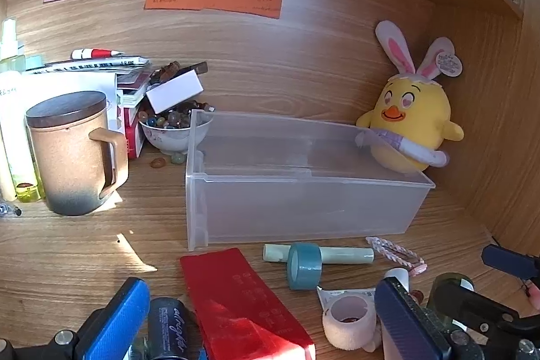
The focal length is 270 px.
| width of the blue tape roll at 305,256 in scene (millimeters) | 27 |
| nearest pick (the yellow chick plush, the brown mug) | brown mug |
